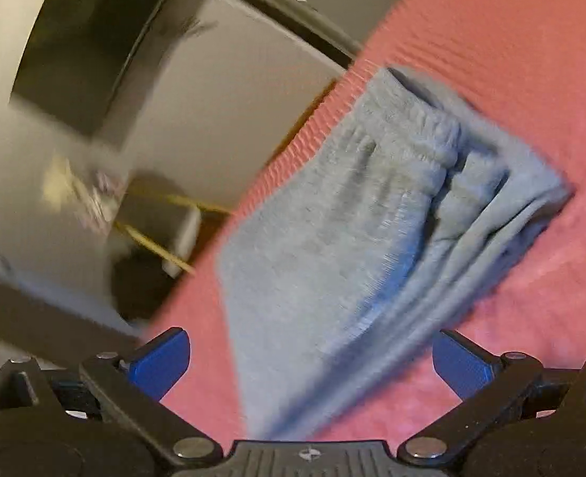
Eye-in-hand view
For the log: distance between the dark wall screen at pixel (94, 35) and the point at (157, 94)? 46 cm.
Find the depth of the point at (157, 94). 180 cm.
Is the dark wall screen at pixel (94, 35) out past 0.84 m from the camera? Yes.
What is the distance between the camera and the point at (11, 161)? 182 cm.
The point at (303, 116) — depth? 196 cm.
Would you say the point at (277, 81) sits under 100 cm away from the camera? No.
